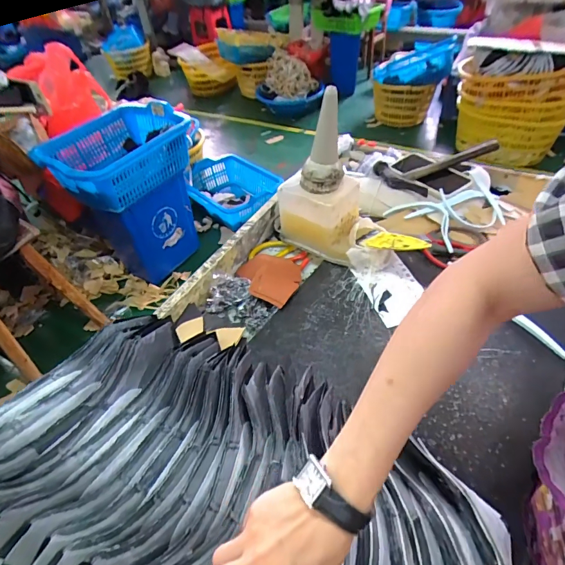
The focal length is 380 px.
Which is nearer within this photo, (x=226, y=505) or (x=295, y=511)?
(x=295, y=511)

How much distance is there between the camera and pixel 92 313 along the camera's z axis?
4.891 ft

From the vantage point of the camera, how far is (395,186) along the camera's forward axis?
30.81 inches

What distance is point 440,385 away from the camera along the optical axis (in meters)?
0.30

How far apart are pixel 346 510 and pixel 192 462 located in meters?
0.18

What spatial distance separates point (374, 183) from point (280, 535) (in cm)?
69.5

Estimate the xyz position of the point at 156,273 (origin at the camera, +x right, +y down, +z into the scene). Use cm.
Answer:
(-60.2, -4.1, 179.0)

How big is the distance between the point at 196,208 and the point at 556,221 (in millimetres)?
2002

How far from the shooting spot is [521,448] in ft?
1.47

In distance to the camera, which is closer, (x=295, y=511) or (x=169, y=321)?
(x=295, y=511)

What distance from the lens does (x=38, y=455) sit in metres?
0.39

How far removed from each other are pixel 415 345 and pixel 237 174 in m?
2.23

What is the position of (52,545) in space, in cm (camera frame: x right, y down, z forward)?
(-21.6, 24.7, 35.3)

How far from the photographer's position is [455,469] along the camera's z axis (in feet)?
1.42

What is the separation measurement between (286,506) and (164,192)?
146.7cm

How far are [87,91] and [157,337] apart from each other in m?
1.47

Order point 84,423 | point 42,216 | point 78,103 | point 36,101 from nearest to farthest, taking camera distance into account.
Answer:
point 84,423 → point 36,101 → point 78,103 → point 42,216

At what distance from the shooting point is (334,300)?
2.051 ft

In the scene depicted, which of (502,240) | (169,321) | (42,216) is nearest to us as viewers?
(502,240)

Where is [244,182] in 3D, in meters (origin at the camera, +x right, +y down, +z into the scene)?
(-0.234, -0.622, 2.333)

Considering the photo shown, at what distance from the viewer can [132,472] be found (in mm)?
385

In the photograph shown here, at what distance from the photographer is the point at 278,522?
285 millimetres

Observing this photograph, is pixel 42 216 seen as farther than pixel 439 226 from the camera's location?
Yes
